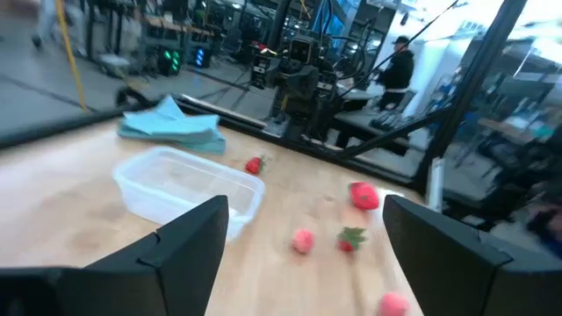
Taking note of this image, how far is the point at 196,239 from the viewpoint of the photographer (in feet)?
0.247

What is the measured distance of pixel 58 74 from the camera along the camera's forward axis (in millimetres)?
3026

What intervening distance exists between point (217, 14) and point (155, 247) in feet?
14.152

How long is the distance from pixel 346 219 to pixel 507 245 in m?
0.451

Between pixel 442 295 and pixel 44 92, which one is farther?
pixel 44 92

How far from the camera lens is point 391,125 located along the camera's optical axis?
1.128m

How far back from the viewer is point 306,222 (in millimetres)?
456

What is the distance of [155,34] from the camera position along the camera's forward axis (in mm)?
3697

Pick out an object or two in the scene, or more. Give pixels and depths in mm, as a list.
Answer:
- tub (184,190): 429 mm

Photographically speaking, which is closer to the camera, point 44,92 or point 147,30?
point 44,92

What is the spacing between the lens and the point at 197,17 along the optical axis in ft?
12.343

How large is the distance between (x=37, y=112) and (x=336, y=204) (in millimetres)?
2610

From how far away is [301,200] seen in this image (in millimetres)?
517

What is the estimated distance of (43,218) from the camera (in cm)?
30.1

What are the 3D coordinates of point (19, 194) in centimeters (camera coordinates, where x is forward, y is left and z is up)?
(32.1, 30.1, -3.9)

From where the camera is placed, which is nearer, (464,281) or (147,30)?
(464,281)

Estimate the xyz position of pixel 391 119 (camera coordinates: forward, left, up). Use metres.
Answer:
(1.253, -0.477, 0.180)

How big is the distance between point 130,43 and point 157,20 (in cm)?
46.1
